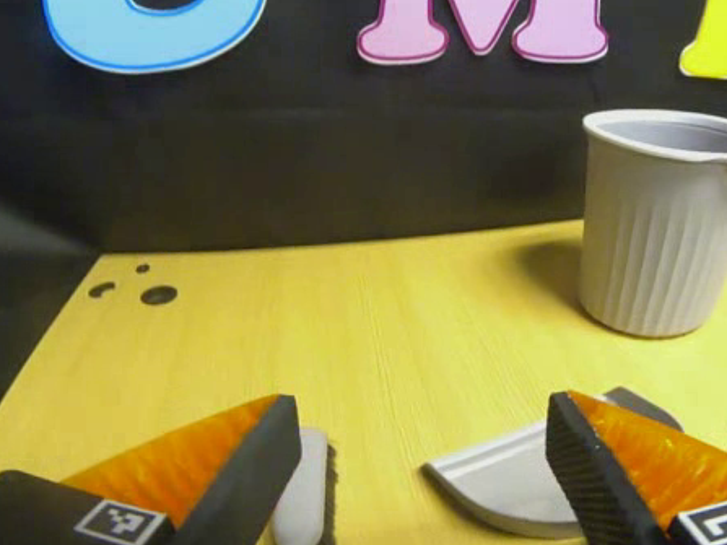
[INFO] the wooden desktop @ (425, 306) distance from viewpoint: 19.6 inches
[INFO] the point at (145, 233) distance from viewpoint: 21.7 inches
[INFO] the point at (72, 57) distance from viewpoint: 15.7 inches
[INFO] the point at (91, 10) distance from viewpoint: 14.7 inches
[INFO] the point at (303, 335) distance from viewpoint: 18.6 inches
